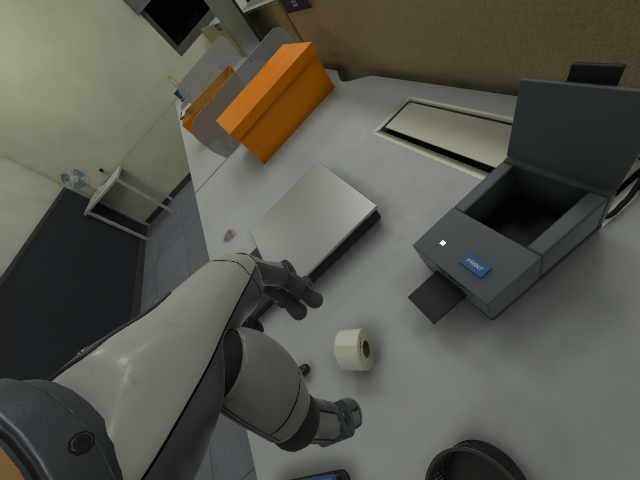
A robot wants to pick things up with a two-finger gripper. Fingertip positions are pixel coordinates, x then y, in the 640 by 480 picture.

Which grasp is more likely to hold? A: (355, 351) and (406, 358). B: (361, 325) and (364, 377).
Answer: B

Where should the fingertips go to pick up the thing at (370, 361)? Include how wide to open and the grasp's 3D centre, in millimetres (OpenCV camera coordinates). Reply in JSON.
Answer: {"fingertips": [[357, 380], [360, 322]], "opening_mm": 84, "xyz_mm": [61, 172, 399]}

